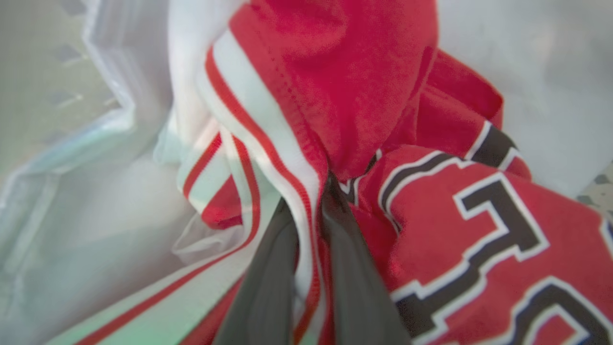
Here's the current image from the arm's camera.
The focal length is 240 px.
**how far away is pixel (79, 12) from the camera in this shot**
15.0 cm

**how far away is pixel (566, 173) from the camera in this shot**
12.6 cm

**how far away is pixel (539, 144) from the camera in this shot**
12.5 cm

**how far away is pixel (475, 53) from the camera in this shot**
11.6 cm

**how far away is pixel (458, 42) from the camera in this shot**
11.6 cm

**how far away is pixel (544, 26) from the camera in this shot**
10.7 cm

